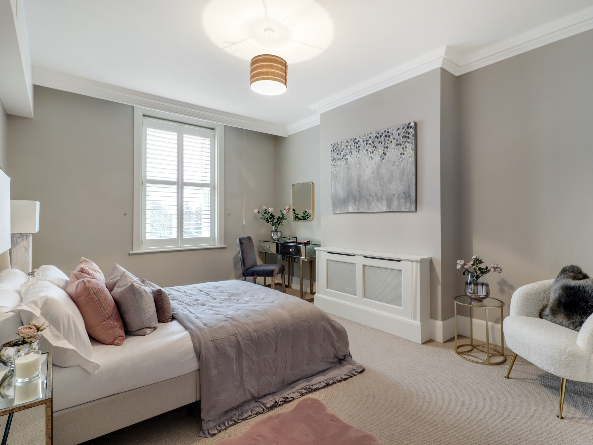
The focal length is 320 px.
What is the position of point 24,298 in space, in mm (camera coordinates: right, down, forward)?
(-1437, 404, 1771)

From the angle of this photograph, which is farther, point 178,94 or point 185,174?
point 185,174

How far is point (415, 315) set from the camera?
9.99ft

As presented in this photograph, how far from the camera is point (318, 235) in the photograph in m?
4.91

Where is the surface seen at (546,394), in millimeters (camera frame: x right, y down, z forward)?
(1675, 1153, 2115)

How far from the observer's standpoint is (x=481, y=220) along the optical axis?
9.92 ft

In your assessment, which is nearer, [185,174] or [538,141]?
[538,141]

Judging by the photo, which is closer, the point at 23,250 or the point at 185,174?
the point at 23,250

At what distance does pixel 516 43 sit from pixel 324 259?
286 cm

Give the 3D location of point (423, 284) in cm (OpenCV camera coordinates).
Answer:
(121, 59, 305)

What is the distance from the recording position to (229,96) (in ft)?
13.4

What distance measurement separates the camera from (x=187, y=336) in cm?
197

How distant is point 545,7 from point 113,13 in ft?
10.6

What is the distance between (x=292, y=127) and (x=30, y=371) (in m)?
4.66

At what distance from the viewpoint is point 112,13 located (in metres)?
2.49

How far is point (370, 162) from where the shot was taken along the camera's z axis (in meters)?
3.60

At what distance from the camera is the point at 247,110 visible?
4653 millimetres

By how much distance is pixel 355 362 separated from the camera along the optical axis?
2541 millimetres

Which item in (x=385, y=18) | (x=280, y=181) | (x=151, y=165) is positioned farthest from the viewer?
(x=280, y=181)

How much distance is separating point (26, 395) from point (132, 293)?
2.54 ft

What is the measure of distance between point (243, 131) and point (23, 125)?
8.97ft

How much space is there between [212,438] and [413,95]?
129 inches

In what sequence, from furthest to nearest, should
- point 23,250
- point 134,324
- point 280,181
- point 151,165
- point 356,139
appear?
point 280,181
point 151,165
point 356,139
point 23,250
point 134,324
